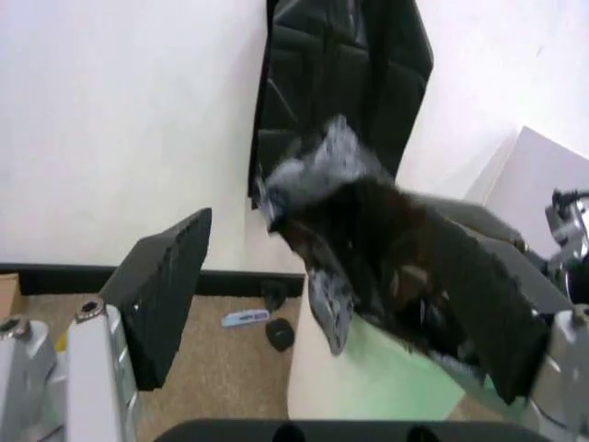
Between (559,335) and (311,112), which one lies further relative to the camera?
(311,112)

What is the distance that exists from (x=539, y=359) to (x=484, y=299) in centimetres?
1.9

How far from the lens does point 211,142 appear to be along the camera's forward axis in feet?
1.74

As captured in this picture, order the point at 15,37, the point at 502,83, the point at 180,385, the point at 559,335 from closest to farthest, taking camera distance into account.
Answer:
the point at 559,335 → the point at 15,37 → the point at 180,385 → the point at 502,83

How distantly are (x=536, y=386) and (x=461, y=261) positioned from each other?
36 mm

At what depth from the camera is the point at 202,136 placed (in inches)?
20.50

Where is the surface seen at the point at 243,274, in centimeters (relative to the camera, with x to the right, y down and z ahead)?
(-11.6, 8.7, 67.4)

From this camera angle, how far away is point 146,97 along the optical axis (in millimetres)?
470

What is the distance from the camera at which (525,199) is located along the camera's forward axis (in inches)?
27.44

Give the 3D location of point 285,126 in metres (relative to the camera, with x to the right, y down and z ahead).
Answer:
(-0.016, -0.125, 0.516)

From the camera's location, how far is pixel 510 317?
86 millimetres

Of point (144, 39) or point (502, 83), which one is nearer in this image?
point (144, 39)

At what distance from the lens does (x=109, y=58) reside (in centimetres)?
43.5

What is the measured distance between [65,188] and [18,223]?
9.2 cm

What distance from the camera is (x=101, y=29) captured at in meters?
0.42

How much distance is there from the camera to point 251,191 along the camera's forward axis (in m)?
0.55

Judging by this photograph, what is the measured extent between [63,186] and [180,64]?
0.25 m
